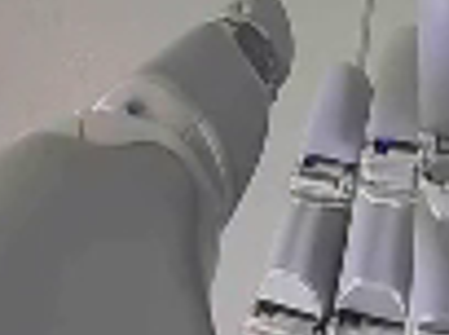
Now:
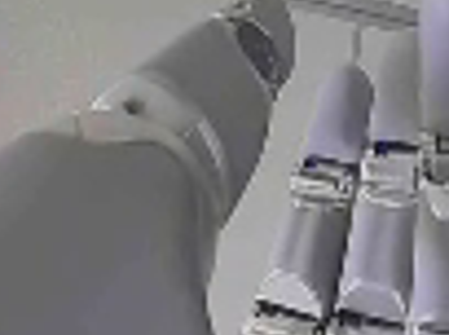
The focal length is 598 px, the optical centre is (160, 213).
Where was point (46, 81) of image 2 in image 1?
[60, 19]
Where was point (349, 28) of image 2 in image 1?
out of view
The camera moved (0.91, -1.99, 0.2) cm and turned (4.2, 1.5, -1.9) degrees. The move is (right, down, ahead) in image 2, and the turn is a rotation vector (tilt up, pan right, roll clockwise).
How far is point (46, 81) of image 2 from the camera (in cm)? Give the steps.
In image 1: (60, 19)
Lens distortion: too large to triangulate
Depth by eye ≈ 127.4 cm
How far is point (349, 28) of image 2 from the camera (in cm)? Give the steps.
In image 1: out of view, so can't triangulate
Depth by eye ≈ 113.0 cm
